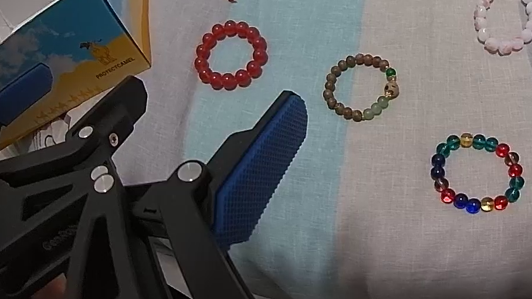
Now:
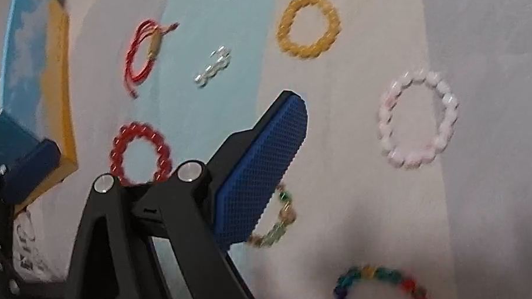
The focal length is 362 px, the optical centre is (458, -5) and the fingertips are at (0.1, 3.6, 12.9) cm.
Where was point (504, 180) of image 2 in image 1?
out of view
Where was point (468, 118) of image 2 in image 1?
out of view
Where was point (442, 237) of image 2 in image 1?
out of view
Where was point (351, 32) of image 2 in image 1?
out of view
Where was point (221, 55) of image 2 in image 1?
out of view
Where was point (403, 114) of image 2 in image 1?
[495, 14]
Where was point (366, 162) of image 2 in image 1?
[465, 48]
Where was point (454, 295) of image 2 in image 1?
out of view
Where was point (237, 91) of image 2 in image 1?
out of view
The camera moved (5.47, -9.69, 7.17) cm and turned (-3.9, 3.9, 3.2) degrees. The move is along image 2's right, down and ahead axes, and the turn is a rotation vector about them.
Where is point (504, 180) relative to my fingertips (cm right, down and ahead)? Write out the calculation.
Same point in image 1: out of view, so can't triangulate
Estimated depth ≈ 24.0 cm
Right of the camera ≈ 3.3 cm
Down from the camera ≈ 13.6 cm
Offset = (right, down, depth) - fingertips = (3.3, 13.6, 24.0) - (0.1, 3.6, 12.9) = (3.2, 10.0, 11.1) cm
Between the fingers? no
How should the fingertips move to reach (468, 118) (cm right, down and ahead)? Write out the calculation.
Same point in image 1: out of view, so can't triangulate
Estimated depth ≈ 27.1 cm
Right of the camera ≈ 0.7 cm
Down from the camera ≈ 9.6 cm
Offset = (right, down, depth) - fingertips = (0.7, 9.6, 27.1) - (0.1, 3.6, 12.9) = (0.6, 6.0, 14.2) cm
Between the fingers? no
